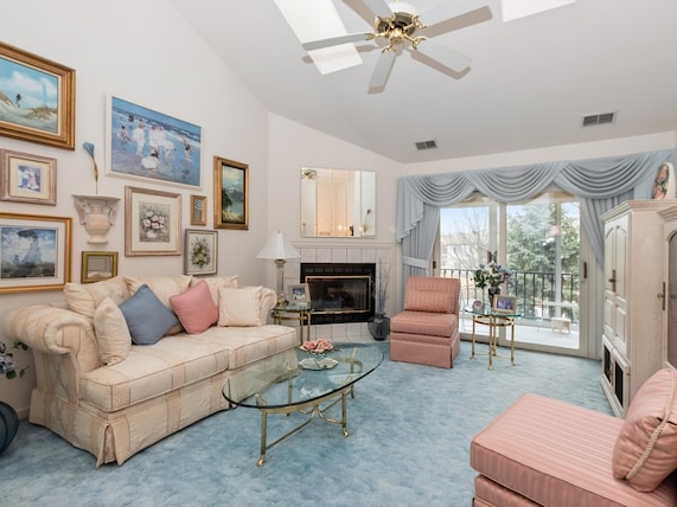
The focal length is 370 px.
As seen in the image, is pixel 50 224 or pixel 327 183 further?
pixel 327 183

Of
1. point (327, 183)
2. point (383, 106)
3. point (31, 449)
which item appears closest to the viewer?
point (31, 449)

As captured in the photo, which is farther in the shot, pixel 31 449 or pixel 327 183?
pixel 327 183

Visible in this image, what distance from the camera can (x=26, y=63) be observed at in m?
2.56

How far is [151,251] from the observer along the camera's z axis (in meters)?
3.37

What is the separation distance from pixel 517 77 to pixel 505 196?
4.68 ft

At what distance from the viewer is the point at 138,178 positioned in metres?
3.24

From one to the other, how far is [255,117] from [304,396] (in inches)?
137

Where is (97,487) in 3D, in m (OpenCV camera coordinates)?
(-1.20, 1.17, 1.88)

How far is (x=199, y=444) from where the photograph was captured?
2.27 metres

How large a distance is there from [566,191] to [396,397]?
299cm

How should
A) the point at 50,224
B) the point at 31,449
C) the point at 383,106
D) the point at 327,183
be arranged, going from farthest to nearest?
the point at 327,183
the point at 383,106
the point at 50,224
the point at 31,449

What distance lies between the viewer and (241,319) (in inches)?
130

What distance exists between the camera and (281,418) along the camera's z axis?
256 centimetres

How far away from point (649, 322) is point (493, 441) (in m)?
1.72

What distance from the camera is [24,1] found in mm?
2549

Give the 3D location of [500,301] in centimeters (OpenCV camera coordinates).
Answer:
(175, 51, 385)

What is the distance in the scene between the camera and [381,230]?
16.5 ft

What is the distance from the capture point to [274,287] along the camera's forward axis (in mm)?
4671

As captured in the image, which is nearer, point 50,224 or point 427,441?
point 427,441

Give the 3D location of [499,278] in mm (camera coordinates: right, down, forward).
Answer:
(1764, 278, 3922)

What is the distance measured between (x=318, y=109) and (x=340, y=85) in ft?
1.78

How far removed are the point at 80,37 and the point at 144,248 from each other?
1666 millimetres
